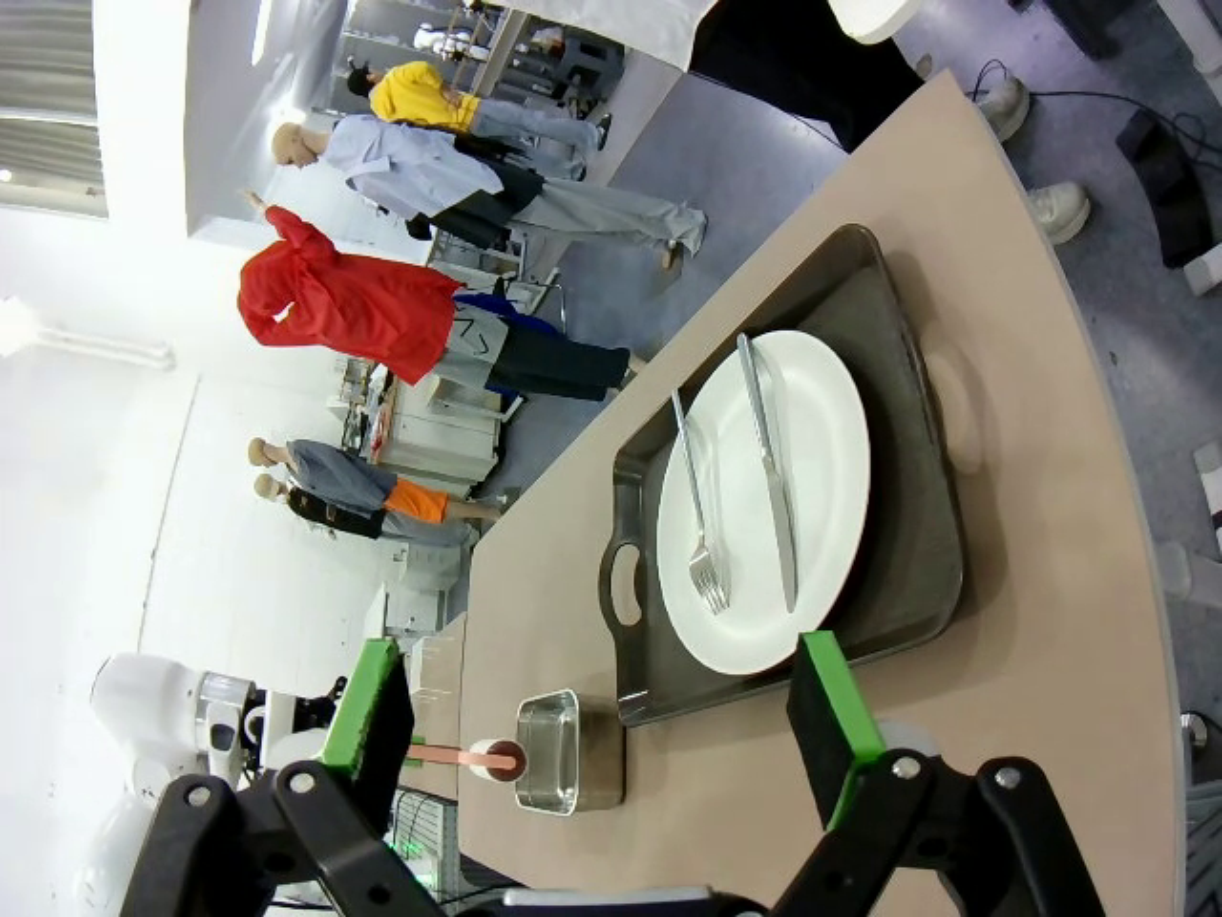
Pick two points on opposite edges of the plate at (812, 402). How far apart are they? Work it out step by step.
True size ≈ 25.5 cm
Opposite edges: (729, 674), (797, 331)
Apparent size = √((797 - 729)² + (674 - 331)²) = 350 px
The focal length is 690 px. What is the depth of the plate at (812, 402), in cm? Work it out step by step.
Depth = focal length × true size / apparent size = 690 × 25.5 / 350 = 50.3 cm
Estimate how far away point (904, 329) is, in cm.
38.9
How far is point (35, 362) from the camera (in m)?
4.005
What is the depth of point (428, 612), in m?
5.525
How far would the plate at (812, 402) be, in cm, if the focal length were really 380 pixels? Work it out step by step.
Depth = focal length × true size / apparent size = 380 × 25.5 / 350 = 27.7 cm
